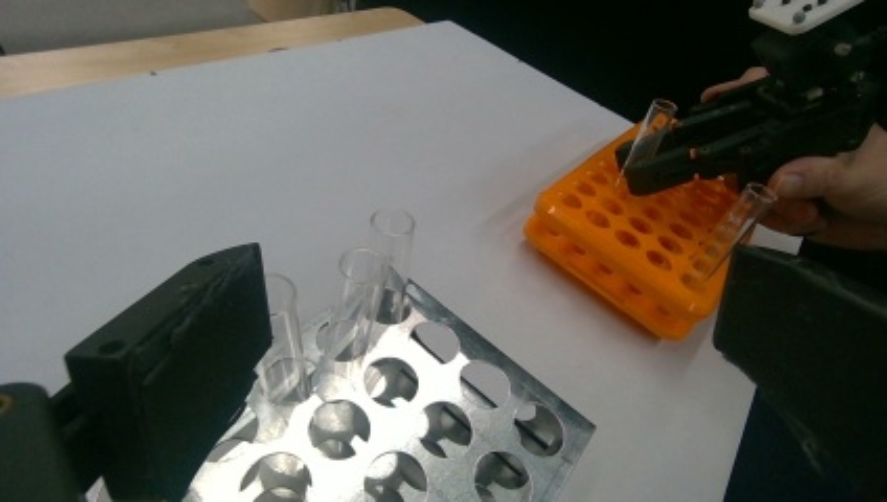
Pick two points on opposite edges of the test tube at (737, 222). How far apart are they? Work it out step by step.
True size ~ 6.9 cm
Opposite edges: (689, 285), (766, 186)
Size in the image = sqrt((766 - 689)**2 + (285 - 186)**2) = 125 px
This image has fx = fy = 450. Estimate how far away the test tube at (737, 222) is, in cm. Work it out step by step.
Depth = focal length * true size / size in the image = 450 * 6.9 / 125 = 24.8 cm
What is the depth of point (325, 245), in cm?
28.8
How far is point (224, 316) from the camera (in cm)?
7.3
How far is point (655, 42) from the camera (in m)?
0.981
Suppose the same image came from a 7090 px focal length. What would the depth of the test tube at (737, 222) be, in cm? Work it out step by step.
Depth = focal length * true size / size in the image = 7090 * 6.9 / 125 = 391.4 cm
